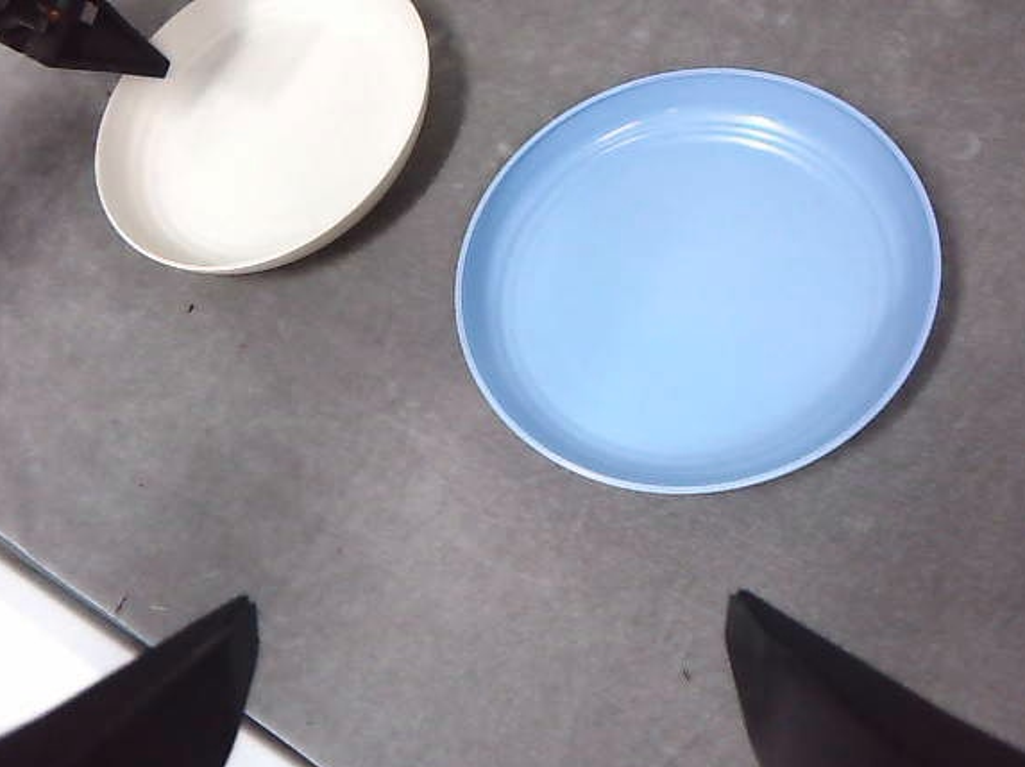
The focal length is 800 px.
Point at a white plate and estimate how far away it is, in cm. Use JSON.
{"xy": [237, 161], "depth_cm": 45.6}
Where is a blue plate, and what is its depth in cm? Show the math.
Pixel: (698, 267)
Endpoints: (457, 281), (938, 281)
Apparent size = 938 - 457 = 481 px
Actual size ≈ 19.9 cm
Depth = focal length * actual size / apparent size = 800 * 19.9 / 481 = 33.1 cm
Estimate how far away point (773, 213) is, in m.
0.36
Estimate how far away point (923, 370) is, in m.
0.33
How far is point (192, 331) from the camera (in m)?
0.43
